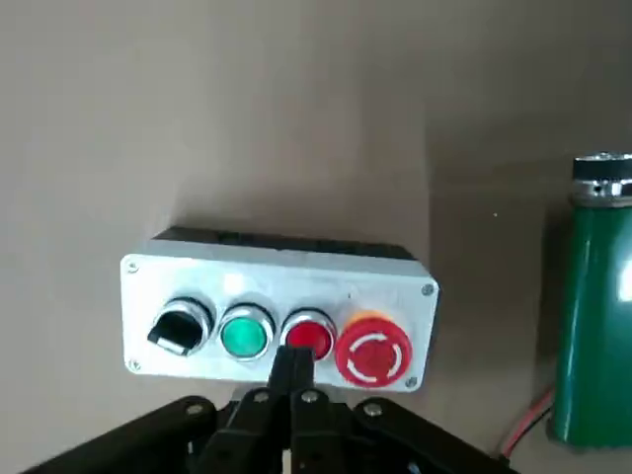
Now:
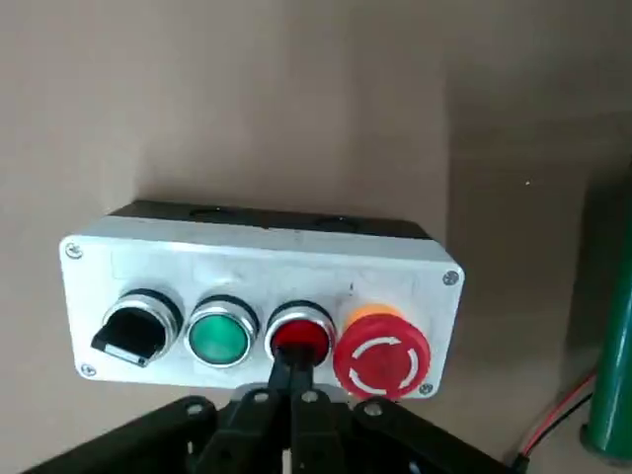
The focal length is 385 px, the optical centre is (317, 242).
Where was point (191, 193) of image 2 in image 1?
[217, 221]
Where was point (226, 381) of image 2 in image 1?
[248, 373]
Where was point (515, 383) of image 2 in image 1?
[494, 388]
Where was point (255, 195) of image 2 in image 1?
[270, 223]
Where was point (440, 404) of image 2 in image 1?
[429, 407]
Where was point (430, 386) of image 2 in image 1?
[414, 380]
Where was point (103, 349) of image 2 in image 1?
[156, 342]
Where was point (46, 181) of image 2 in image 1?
[99, 210]
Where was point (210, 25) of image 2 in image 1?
[238, 89]
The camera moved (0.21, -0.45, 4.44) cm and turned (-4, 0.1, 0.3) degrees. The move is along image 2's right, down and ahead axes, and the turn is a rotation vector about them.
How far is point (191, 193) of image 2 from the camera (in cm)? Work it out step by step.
Same point in image 1: (217, 221)
Lens distortion: small
Corrected for the turn = (217, 221) rotated by (4, -0.1, -0.3) degrees = (215, 194)
Parallax in x = 215 - 191 = 24 px
Pixels from centre = 215 - 317 = -102 px
Depth = (focal length · move right - pixels from centre · move ahead) / parallax = (385 · 0.21 - (-102) · 4.44) / 24 = (80.85 - (-452.88)) / 24 = 533.73 / 24 = 22.2 cm
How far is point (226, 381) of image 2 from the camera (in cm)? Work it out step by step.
Same point in image 1: (248, 373)
Lens distortion: small
Corrected for the turn = (248, 373) rotated by (4, -0.1, -0.3) degrees = (249, 344)
Parallax in y = 344 - 381 = -37 px
Pixels from centre = 344 - 242 = 102 px
Depth = (focal length · move down - pixels from centre · move ahead) / parallax = (385 · (-0.45) - 102 · 4.44) / (-37) = (-173.25 - 452.88) / (-37) = -626.13 / (-37) = 16.9 cm
